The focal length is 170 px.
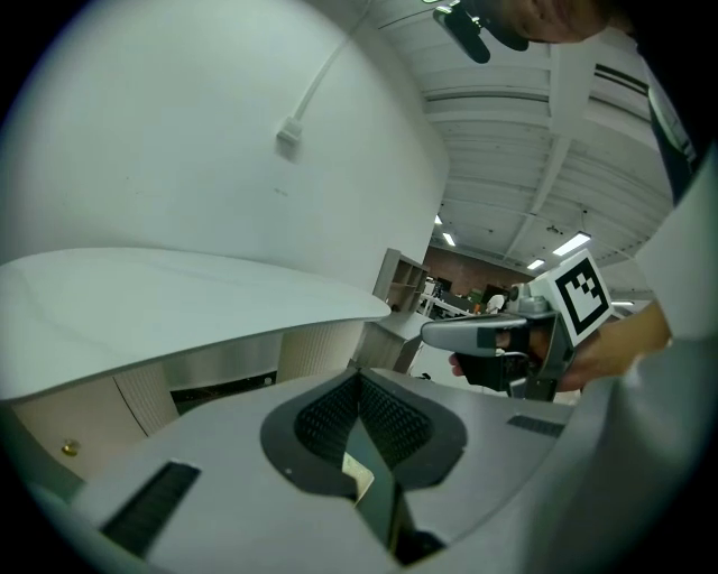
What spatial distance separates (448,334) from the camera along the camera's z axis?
0.499ft

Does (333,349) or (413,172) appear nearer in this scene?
(333,349)

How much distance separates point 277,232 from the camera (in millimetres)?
683

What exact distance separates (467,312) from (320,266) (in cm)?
349.6

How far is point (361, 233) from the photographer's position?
1076 mm

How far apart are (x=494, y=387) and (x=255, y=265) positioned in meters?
0.744

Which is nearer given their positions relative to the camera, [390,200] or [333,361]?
[333,361]

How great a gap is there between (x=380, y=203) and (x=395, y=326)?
0.981 metres

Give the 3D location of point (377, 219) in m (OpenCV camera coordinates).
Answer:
(0.135, -0.478, 1.133)

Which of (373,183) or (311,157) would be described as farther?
(373,183)

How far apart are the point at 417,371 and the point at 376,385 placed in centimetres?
230.8

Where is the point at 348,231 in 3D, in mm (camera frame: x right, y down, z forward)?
(-59, -334, 980)

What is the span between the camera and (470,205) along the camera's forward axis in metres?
2.732

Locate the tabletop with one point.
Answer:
(168, 296)

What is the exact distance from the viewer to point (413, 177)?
1283mm

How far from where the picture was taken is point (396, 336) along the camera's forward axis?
131.6 cm

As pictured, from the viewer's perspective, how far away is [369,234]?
44.76 inches

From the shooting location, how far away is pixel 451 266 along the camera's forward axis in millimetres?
5049
